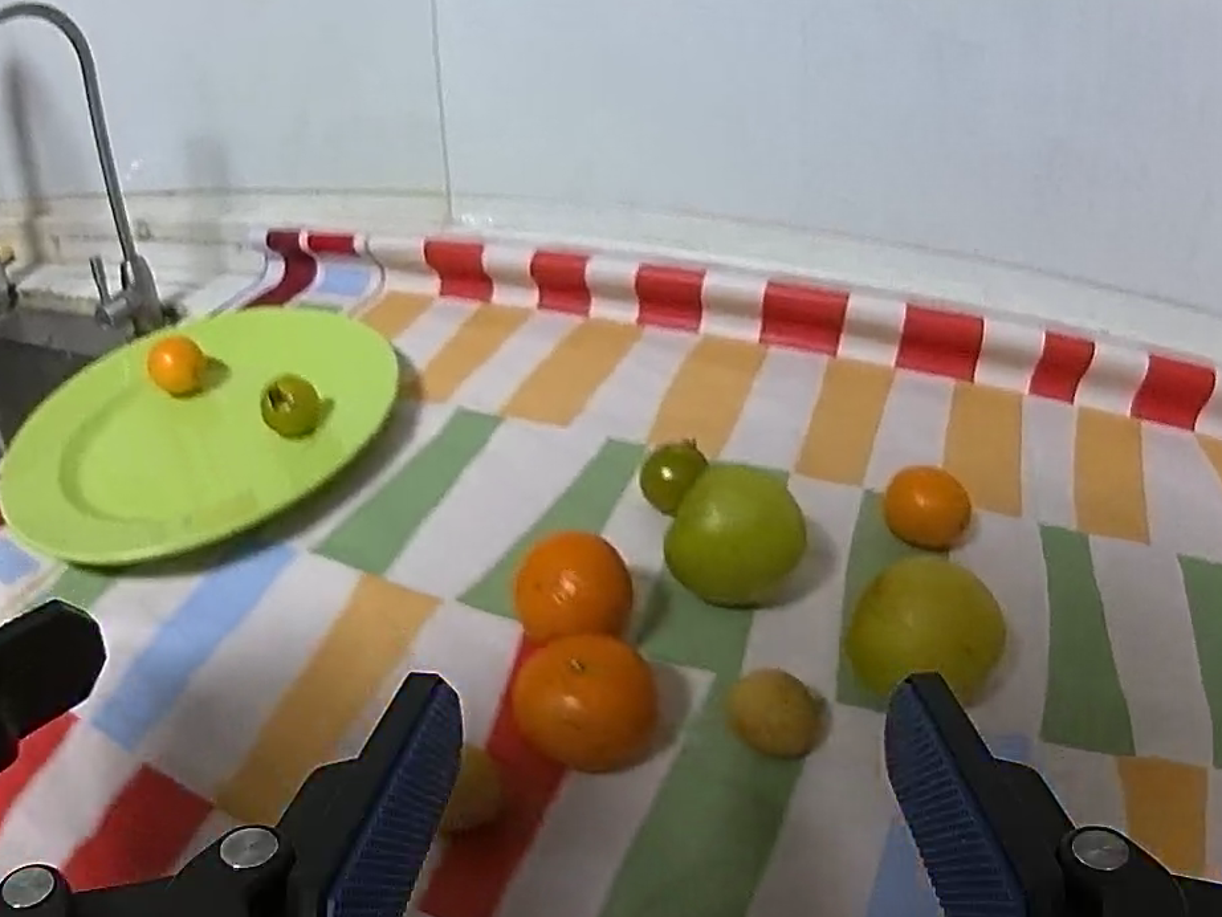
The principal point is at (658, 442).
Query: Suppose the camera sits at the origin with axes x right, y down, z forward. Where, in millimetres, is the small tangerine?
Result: 98, 15, 305
